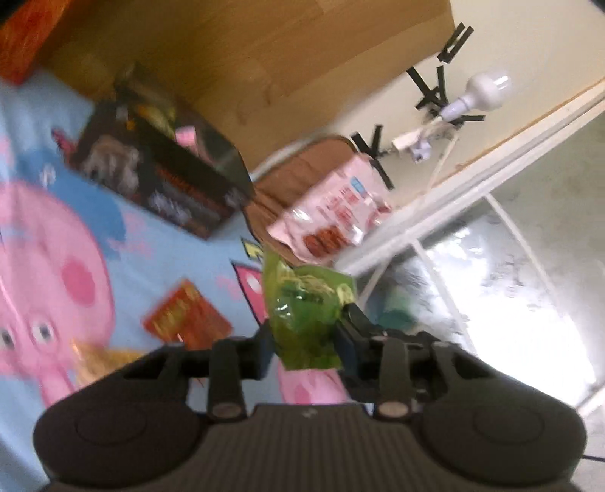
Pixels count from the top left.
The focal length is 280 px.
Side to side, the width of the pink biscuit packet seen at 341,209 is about 0.227 m.
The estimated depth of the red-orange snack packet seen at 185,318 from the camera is 0.227 m.
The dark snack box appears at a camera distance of 0.252 m.
